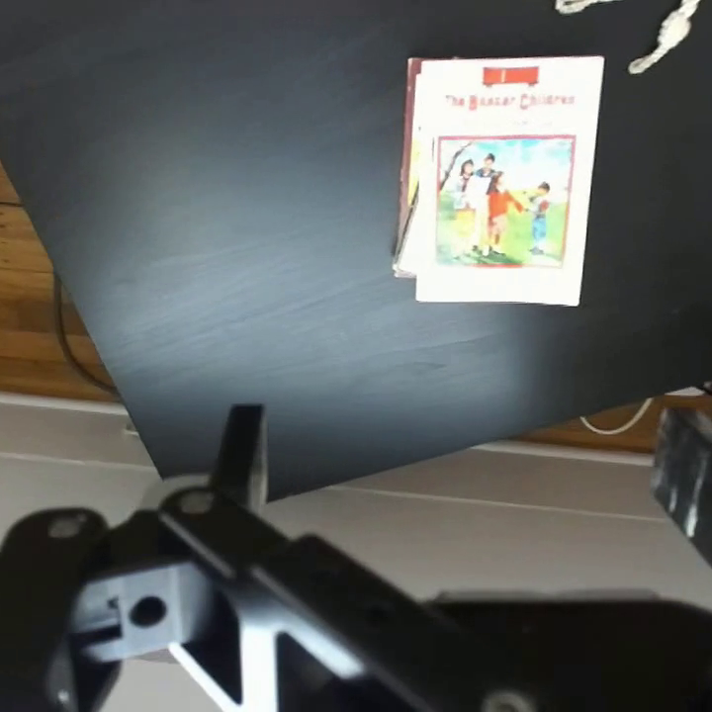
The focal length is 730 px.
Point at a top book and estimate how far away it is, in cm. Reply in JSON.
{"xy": [498, 112], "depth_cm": 56.7}
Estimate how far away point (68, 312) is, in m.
1.237
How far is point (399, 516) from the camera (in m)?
1.086
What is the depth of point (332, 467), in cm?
74.5
